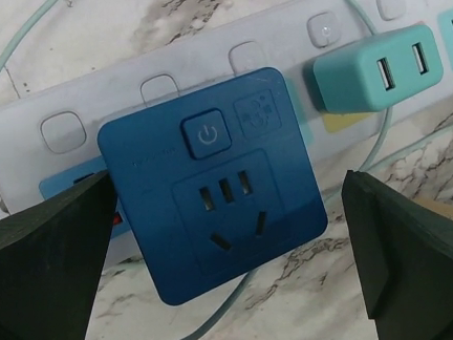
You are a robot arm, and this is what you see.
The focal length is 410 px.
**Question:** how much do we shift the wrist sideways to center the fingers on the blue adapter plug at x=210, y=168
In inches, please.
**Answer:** left 0.2 inches

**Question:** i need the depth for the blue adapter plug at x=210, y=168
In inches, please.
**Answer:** about 4.8 inches

